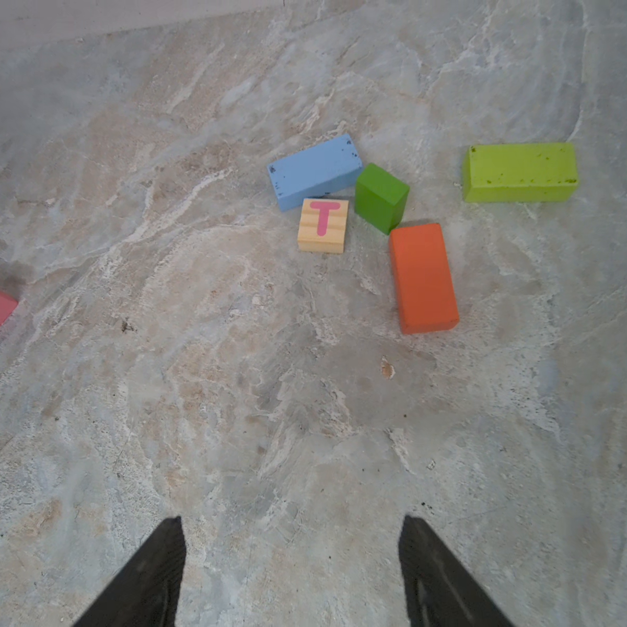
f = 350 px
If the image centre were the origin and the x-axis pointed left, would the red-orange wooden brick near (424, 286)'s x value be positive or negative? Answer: negative
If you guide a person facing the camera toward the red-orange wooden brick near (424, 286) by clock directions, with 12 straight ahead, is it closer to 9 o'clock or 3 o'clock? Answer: 9 o'clock
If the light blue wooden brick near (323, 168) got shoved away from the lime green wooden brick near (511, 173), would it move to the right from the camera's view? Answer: no
